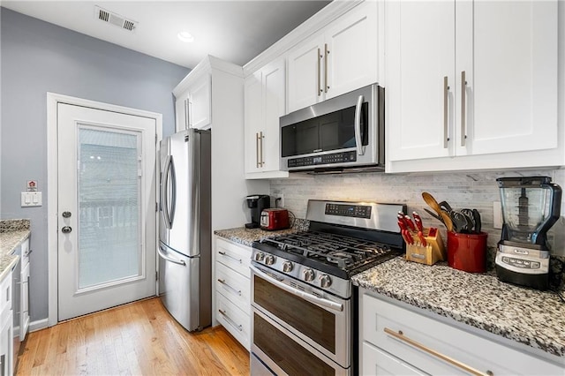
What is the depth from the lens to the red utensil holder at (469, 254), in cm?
118.7
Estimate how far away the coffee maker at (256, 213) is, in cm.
246.3
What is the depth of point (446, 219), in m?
1.290
